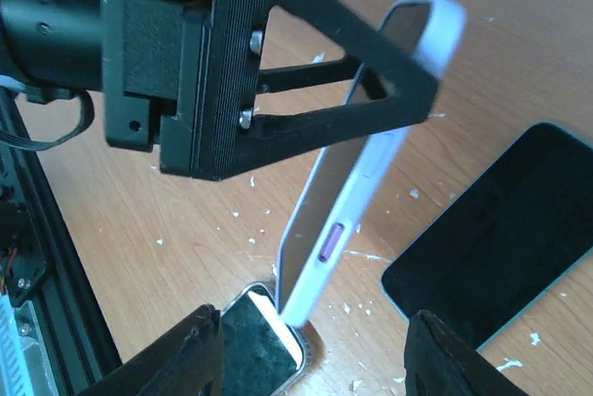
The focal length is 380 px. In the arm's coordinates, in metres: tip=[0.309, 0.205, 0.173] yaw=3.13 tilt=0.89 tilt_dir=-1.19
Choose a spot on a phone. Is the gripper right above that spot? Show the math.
Phone: at (546, 203)
Where the gripper would land: (433, 318)
Error right in the picture ~ 0.071 m
Error up in the picture ~ 0.063 m
Picture right, in the arm's axes = (cos(yaw), sin(yaw)) = (cos(3.13), sin(3.13)) = (-1.000, 0.012)
Picture up, in the arm's axes = (-sin(yaw), cos(yaw)) = (-0.012, -1.000)
Move = error right * picture right + error up * picture up = 0.071 * (-1.000, 0.012) + 0.063 * (-0.012, -1.000) = (-0.072, -0.062) m
Goal = tip + move = (0.309, 0.205) + (-0.072, -0.062) = (0.237, 0.143) m
Length of the move = sqrt((-0.072)**2 + (-0.062)**2) = 0.095 m
Lined up (within 0.02 m)? 0.095 >= 0.02, so no
